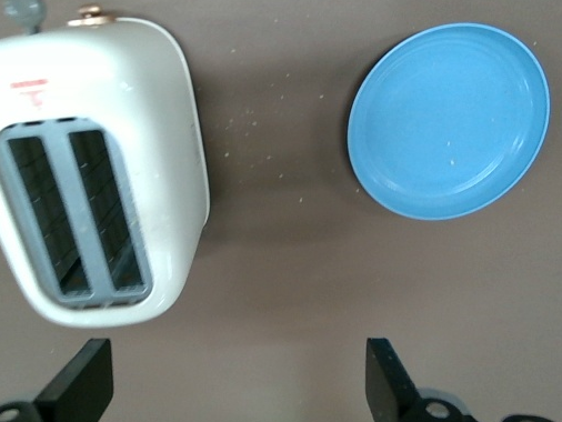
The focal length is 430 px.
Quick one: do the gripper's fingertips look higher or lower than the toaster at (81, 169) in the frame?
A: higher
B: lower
B

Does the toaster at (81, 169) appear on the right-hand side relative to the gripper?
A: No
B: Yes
A

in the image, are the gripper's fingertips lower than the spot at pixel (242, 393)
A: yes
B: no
B

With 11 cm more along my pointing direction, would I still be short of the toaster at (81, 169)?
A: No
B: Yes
B

